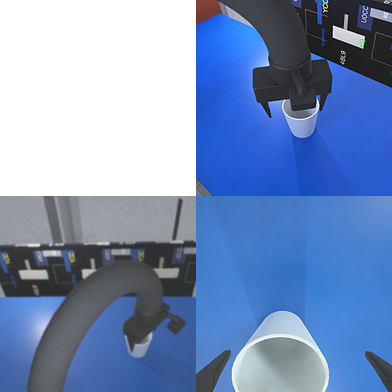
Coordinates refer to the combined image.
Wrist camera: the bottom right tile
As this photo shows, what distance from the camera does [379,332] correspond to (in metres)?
0.249

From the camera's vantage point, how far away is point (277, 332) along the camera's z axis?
0.492ft

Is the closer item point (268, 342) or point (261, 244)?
point (261, 244)

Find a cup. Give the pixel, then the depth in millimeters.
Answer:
(281, 359), 232 millimeters

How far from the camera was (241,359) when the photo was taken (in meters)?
0.163

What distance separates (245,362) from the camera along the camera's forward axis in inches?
7.04

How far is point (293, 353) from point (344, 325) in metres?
0.079

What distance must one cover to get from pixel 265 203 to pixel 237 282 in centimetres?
9.9

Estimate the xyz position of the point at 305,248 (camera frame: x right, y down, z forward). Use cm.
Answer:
(1.4, -5.5, 21.5)

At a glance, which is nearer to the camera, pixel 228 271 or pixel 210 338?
pixel 228 271

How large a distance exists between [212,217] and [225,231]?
2.0cm

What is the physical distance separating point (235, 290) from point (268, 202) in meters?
0.112

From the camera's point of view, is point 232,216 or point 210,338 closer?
point 232,216

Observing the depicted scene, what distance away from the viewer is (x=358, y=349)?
10.05 inches

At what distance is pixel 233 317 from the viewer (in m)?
0.235

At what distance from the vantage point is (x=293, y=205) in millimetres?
202

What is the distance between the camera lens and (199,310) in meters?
0.230

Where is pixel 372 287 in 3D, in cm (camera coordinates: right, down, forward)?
(10.1, -0.8, 23.2)
